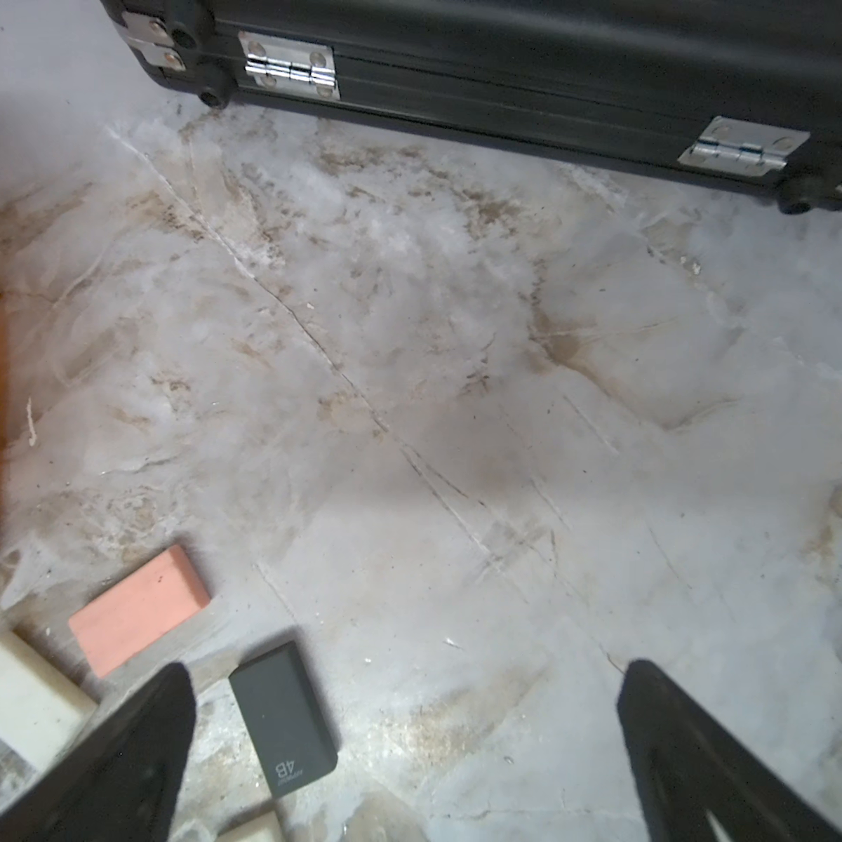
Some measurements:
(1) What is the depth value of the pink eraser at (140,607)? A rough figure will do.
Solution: 18cm
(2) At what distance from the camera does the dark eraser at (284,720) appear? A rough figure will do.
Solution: 17cm
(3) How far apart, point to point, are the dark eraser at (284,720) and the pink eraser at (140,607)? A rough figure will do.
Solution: 7cm
